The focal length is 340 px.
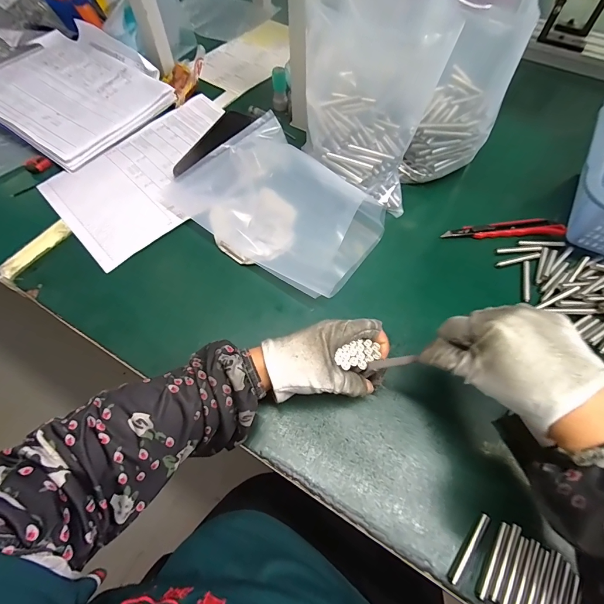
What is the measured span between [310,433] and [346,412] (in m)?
0.04

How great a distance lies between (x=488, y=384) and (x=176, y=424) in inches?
9.40

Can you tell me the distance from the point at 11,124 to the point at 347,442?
666 mm

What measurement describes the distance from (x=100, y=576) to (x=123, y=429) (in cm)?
9.9

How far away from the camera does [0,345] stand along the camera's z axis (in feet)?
4.91

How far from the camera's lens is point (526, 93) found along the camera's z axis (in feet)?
2.37

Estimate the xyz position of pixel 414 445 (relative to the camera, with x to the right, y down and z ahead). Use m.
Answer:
(0.105, 0.134, 0.321)

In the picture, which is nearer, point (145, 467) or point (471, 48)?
point (145, 467)

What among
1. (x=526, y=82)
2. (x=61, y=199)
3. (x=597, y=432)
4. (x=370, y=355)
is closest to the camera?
(x=597, y=432)

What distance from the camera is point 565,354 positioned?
8.97 inches

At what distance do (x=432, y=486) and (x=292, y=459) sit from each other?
127mm

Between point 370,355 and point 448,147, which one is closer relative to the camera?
point 370,355

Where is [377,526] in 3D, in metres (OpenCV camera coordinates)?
(0.064, 0.188, 0.288)

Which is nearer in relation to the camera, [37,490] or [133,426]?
[37,490]

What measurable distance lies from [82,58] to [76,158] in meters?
0.27

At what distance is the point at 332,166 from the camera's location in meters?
0.43

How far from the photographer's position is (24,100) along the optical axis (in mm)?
562

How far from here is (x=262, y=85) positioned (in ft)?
2.08

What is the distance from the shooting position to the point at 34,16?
0.79 m

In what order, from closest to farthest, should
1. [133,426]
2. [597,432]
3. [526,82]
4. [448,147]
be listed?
[597,432] → [133,426] → [448,147] → [526,82]

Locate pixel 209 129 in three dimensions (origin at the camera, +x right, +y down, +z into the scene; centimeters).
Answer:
(-14.5, -26.9, 53.6)

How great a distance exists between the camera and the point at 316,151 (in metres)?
0.44

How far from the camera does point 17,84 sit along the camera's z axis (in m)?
0.59
